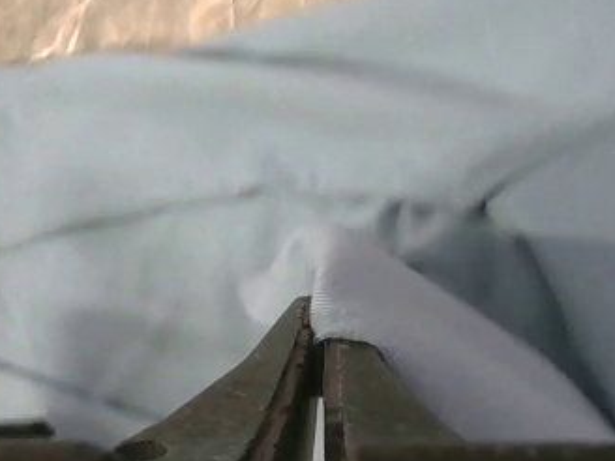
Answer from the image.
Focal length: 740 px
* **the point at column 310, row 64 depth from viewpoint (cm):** 32
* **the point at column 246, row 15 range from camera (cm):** 35
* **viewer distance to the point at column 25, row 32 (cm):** 48
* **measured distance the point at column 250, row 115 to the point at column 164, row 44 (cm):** 8
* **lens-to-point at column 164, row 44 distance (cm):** 39
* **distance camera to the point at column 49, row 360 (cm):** 46
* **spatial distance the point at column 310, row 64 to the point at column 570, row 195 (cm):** 13
